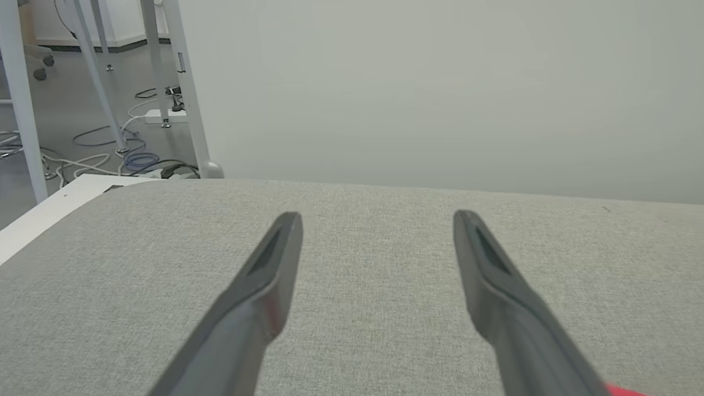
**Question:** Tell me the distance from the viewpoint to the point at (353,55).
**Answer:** 0.628 m

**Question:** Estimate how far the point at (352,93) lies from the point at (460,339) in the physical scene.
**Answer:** 0.488 m

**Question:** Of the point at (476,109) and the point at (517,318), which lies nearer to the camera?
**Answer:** The point at (517,318)

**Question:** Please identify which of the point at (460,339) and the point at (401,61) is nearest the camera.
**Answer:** The point at (460,339)

